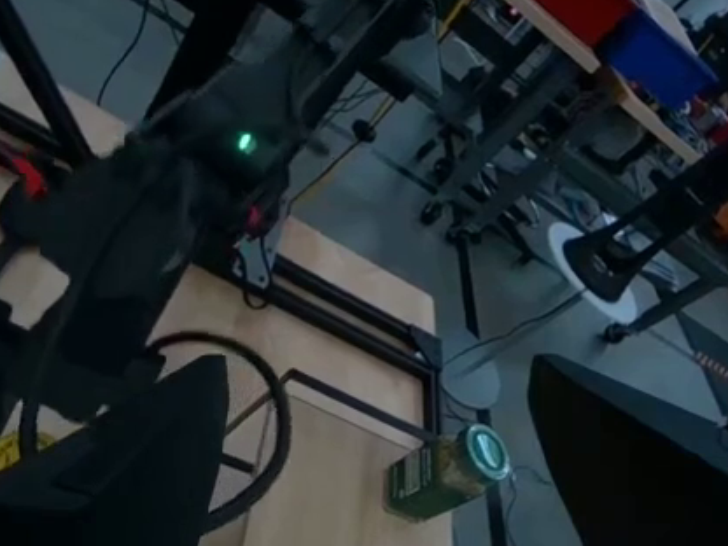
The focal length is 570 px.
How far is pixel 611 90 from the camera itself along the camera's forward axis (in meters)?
2.311

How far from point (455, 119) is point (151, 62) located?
1458 mm

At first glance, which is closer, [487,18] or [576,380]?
[576,380]

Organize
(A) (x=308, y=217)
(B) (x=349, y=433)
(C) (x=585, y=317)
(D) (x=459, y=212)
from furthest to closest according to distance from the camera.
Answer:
(C) (x=585, y=317)
(D) (x=459, y=212)
(A) (x=308, y=217)
(B) (x=349, y=433)

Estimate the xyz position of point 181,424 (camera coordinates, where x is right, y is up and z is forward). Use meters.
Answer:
(-0.026, -0.021, 0.078)

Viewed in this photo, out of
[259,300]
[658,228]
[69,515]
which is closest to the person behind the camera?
[69,515]

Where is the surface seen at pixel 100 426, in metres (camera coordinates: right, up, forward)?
(-0.035, -0.020, 0.073)

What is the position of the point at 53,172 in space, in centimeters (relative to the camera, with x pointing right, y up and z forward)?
(-35.2, 11.4, 62.1)

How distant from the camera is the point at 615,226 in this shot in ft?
5.837

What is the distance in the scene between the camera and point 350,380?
75.7cm

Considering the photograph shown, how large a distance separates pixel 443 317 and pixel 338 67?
6.580ft

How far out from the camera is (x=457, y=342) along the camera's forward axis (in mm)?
2294

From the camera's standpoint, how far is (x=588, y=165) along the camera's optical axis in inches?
94.70

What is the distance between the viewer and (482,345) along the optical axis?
236.8cm

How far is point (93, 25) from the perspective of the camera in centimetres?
218.4

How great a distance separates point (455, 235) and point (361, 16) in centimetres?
240.6

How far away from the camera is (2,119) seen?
64.1 centimetres

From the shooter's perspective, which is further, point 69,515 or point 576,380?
point 576,380

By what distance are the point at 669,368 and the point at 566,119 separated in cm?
172.0

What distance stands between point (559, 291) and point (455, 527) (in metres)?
1.737

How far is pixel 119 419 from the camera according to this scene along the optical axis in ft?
0.245

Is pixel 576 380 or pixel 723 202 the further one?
pixel 723 202

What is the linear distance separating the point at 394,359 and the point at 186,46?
0.656 metres
